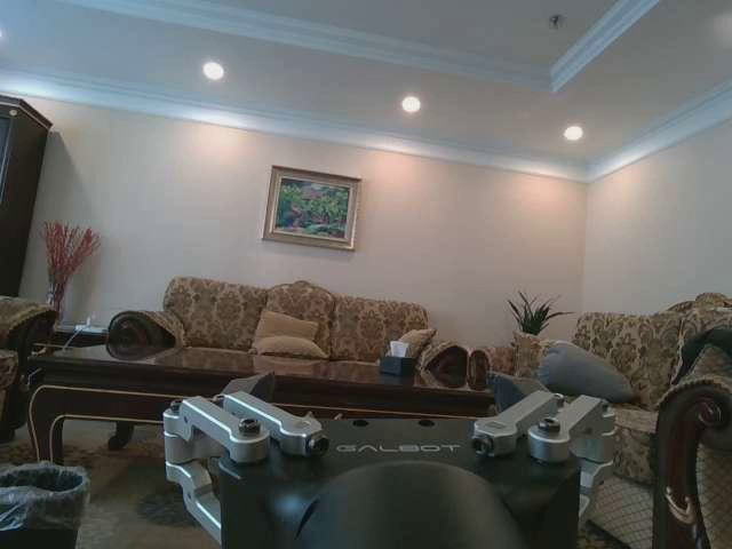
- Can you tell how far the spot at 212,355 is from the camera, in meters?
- 2.13 m.
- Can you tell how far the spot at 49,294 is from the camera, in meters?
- 3.34 m.
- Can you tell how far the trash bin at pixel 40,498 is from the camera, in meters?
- 0.99 m.
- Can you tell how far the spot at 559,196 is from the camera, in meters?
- 4.28 m.
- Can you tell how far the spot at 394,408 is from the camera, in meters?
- 1.69 m.
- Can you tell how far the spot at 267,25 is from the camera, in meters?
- 2.91 m.
